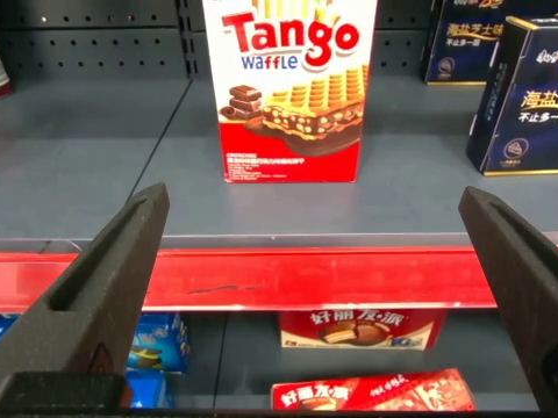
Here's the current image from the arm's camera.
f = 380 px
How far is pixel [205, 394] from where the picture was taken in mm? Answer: 560 millimeters
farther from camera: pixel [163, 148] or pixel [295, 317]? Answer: pixel [295, 317]
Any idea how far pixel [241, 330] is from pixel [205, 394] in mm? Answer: 111 millimeters
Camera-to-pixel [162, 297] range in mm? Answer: 240 millimeters
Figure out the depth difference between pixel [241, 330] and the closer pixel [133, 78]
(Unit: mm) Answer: 130 millimeters
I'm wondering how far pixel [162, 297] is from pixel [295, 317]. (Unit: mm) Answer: 359 millimeters
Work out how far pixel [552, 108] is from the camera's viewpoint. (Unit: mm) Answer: 246 millimeters
